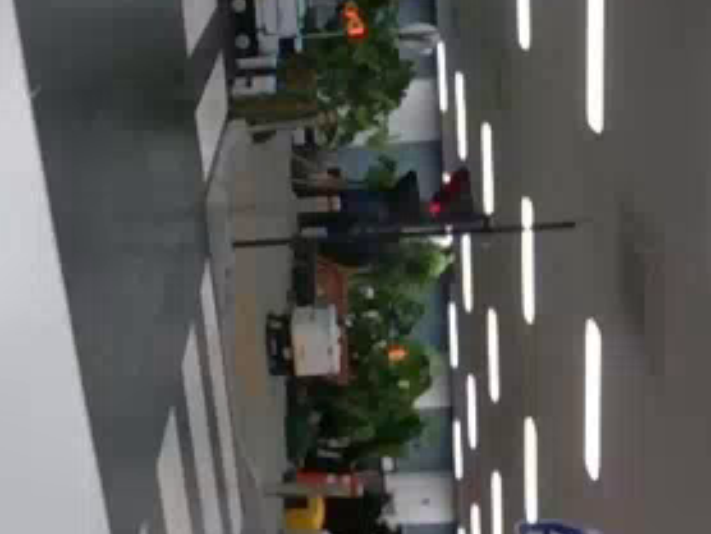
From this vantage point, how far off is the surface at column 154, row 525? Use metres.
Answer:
About 4.79 m.
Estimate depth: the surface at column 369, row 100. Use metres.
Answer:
About 9.46 m.
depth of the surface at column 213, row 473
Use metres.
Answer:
About 6.60 m.
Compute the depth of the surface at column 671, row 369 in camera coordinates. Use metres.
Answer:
About 5.78 m.
